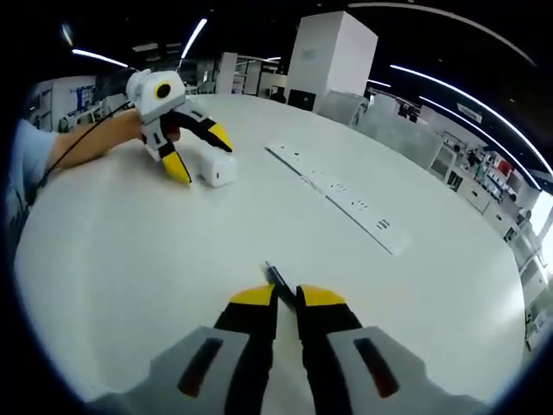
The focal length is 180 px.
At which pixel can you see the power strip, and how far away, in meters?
[339,188], 0.263 meters

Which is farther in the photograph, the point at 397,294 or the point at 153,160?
the point at 153,160

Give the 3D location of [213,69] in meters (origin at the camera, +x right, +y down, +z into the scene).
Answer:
(-2.482, -4.704, 4.519)

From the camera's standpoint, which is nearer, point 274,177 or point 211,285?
point 211,285

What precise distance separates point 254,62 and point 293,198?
6722 millimetres

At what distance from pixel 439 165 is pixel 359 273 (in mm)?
1936

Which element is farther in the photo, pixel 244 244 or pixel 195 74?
pixel 195 74

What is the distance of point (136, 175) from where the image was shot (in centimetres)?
20.4

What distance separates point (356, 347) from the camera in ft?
0.158

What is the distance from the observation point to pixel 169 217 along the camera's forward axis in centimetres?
16.0

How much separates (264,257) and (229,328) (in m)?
0.088

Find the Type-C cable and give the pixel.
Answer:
(274, 278)

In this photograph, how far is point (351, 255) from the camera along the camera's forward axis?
16.5 centimetres

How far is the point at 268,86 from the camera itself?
196.09 inches

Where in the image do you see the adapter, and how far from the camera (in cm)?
[216,169], 20.3 cm

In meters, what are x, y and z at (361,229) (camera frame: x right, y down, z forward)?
(0.088, 0.026, 0.200)

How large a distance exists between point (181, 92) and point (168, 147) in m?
0.089

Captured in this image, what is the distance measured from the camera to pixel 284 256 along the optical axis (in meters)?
0.153

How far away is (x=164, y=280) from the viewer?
10.8 cm

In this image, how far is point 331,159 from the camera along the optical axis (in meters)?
0.359
